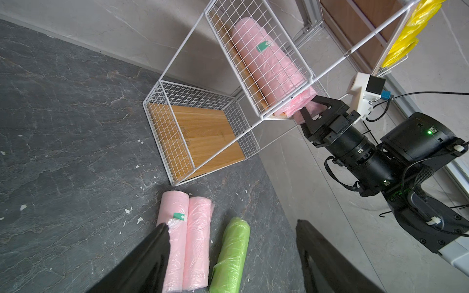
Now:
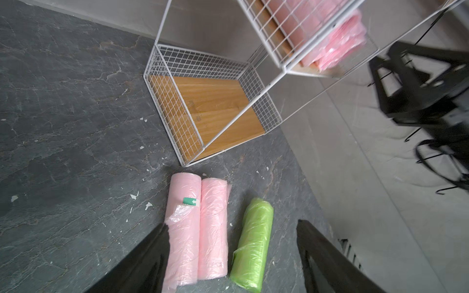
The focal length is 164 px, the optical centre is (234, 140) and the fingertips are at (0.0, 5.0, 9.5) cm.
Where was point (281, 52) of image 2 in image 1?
[259, 106]
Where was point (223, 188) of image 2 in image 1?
[208, 206]
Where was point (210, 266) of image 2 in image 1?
[194, 276]
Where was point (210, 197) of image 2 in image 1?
[196, 214]
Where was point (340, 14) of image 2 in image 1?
[295, 91]
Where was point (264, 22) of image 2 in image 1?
[249, 85]
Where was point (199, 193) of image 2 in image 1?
[187, 210]
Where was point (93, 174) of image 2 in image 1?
[93, 189]
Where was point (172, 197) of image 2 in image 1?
[163, 212]
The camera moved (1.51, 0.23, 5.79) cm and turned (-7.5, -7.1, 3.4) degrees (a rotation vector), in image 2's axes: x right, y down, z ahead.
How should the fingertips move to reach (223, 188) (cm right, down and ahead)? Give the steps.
Same point in image 1: (208, 206)
Lens distortion: small
Without the rotation = (208, 206) rotated by (7.5, 7.1, -3.4) degrees = (232, 182)
Parallax in x = 232 - 223 = 9 px, too small to triangulate
Depth ≈ 28.6 cm
Right of the camera ≈ -1.9 cm
Down from the camera ≈ 7.9 cm
From the fingertips = (right, down, depth) - fingertips = (-1.9, 7.9, 28.6) - (0.0, 5.0, 9.5) = (-1.9, 2.9, 19.1) cm
Is that point where the fingertips would close? no
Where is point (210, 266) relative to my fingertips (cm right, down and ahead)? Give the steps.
Same point in image 1: (194, 276)
Lens distortion: small
Without the rotation = (194, 276) rotated by (7.5, 7.1, -3.4) degrees = (224, 242)
Parallax in y = 242 - 266 = -24 px
Pixels from centre = 242 - 140 = 102 px
Depth = (focal length * move down - pixels from centre * move ahead) / parallax = (164 * 0.23 - 102 * 5.79) / (-24) = (37.72 - 590.58) / (-24) = -552.86 / (-24) = 23.0 cm
Right of the camera ≈ -3.2 cm
Down from the camera ≈ 16.6 cm
From the fingertips = (right, down, depth) - fingertips = (-3.2, 16.6, 23.0) - (0.0, 5.0, 9.5) = (-3.2, 11.6, 13.5) cm
Is that point where the fingertips would close? no
